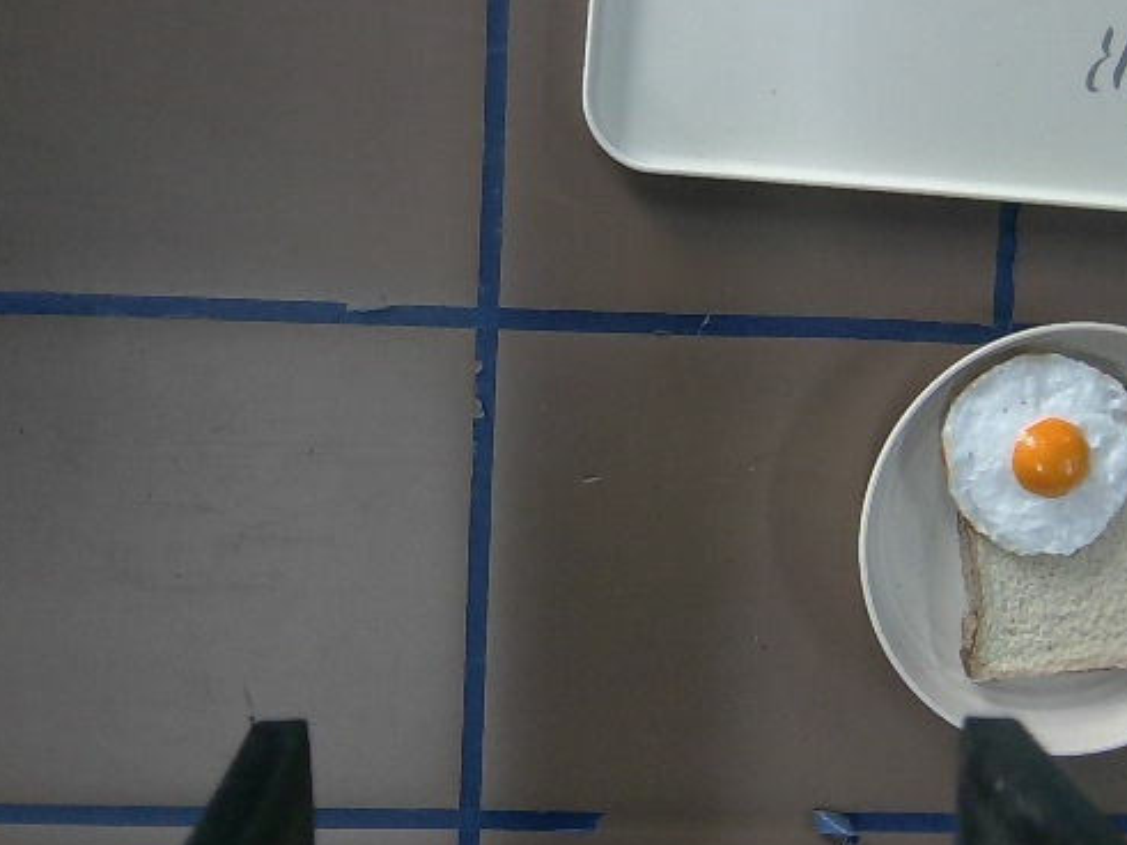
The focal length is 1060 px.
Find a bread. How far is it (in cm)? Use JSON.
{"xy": [1112, 602], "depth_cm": 49.3}
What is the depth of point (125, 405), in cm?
48.6
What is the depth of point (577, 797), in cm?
50.9
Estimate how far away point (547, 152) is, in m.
0.484
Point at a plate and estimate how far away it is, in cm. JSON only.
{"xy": [1096, 710], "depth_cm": 50.0}
